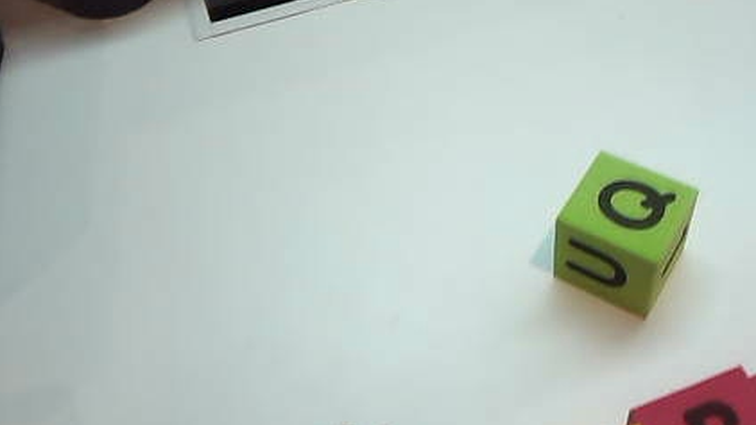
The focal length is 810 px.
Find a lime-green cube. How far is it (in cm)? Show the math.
Location: (626, 219)
Edge pixels: (591, 293), (649, 171)
Size in the image = sqrt((649 - 591)^2 + (293 - 171)^2) = 135 px
True size: about 6.7 cm
Distance = focal length * true size / size in the image = 810 * 6.7 / 135 = 40.2 cm
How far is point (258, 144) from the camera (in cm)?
50.0
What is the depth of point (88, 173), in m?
0.494
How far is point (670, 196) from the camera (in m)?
0.390
